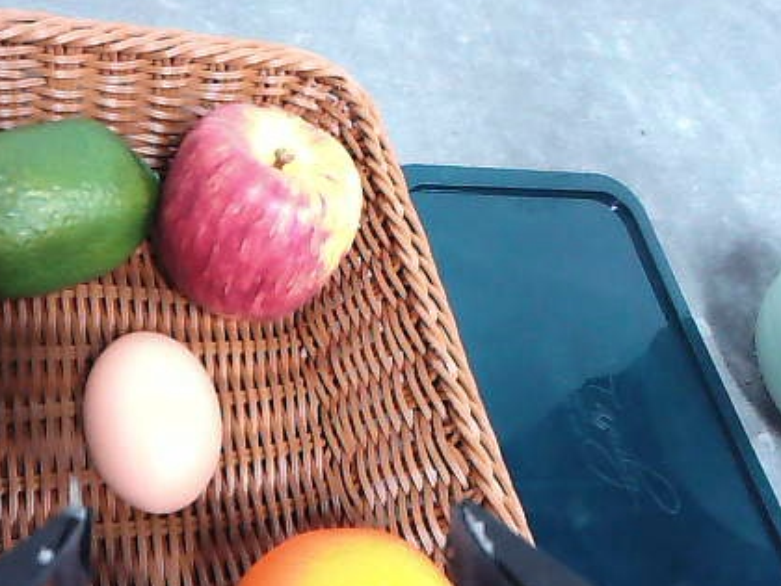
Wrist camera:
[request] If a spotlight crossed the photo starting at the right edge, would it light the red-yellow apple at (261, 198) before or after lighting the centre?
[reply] after
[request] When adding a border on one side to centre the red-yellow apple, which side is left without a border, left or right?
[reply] right
